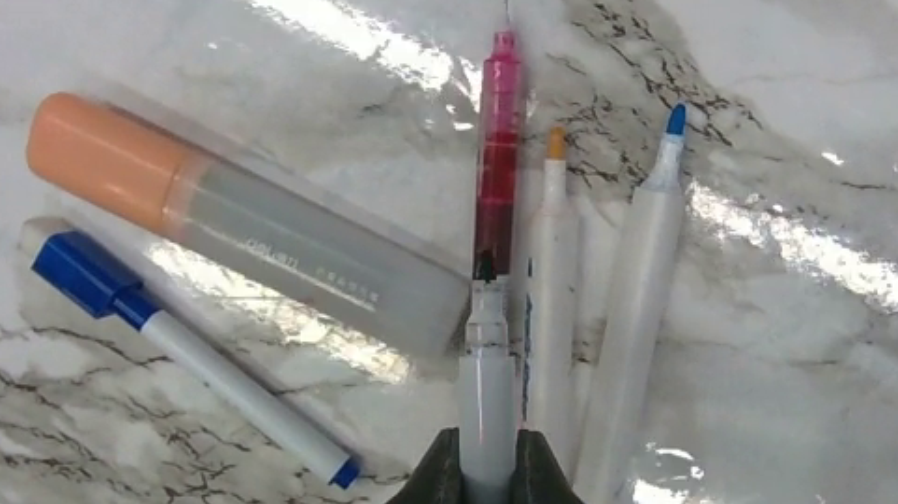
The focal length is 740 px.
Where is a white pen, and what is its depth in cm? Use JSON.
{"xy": [70, 262], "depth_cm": 19.5}
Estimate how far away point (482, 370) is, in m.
0.12
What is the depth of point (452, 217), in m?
0.19
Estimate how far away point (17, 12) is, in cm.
19.3
